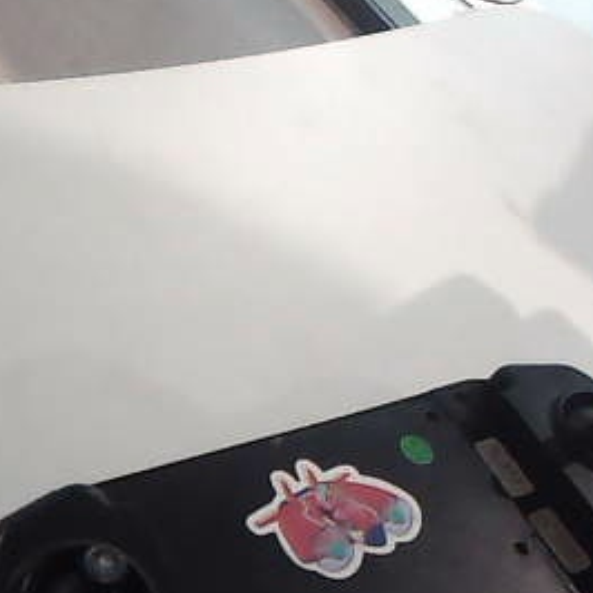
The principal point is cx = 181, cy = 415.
What is the camera-relative position of the small green light, in millimetres, with the axes x right, y down, z forward? Answer: (68, 9, 293)
What are the camera-frame x, y, z coordinates of the pinkish sticker, in millimetres? The axes are x right, y down, z forward. Answer: (41, 26, 268)
